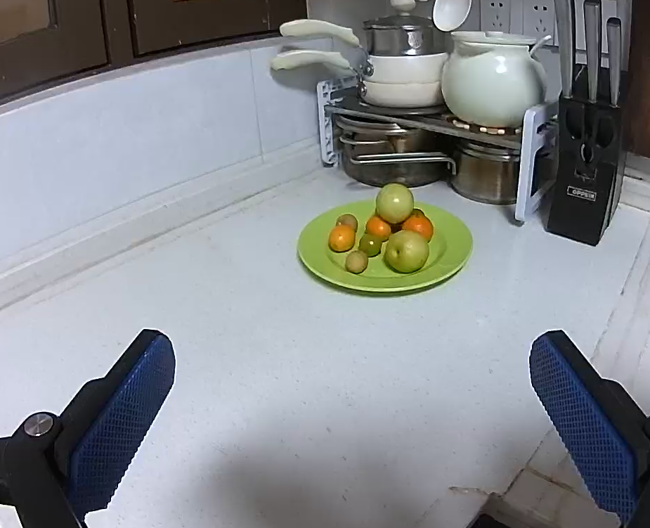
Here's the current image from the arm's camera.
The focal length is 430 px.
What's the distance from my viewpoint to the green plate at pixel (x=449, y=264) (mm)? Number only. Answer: 488
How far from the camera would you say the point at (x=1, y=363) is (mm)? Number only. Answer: 398
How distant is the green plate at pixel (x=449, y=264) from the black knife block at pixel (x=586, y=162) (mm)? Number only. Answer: 229
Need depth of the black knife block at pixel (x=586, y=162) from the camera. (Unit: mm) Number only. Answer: 469
